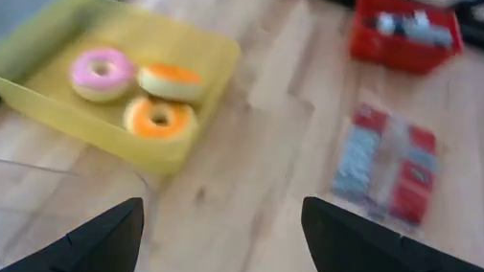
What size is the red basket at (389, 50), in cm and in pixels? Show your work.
Actual size ~ 15.5 cm
Opposite edges: (354, 21), (462, 49)
Size in the image = sqrt((462 - 354)**2 + (49 - 21)**2) = 112 px
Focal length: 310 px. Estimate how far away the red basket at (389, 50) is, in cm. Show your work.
Depth = focal length * actual size / size in the image = 310 * 15.5 / 112 = 42.9 cm
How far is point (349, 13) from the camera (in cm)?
56.6
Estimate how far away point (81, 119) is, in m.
0.320
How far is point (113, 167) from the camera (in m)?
0.353
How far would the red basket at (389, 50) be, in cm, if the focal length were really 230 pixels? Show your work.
Depth = focal length * actual size / size in the image = 230 * 15.5 / 112 = 31.8 cm
